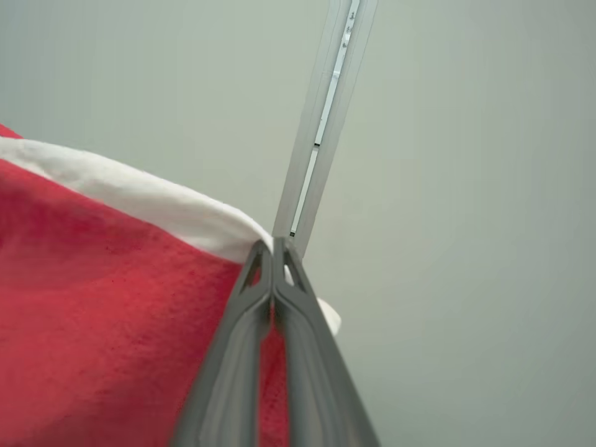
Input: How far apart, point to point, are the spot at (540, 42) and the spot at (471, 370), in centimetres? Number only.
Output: 47.9
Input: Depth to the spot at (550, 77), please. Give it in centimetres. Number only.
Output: 41.9
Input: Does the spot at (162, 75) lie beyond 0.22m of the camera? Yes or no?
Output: yes
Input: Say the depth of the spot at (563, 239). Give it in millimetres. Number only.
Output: 456
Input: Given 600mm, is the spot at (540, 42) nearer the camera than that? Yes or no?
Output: yes
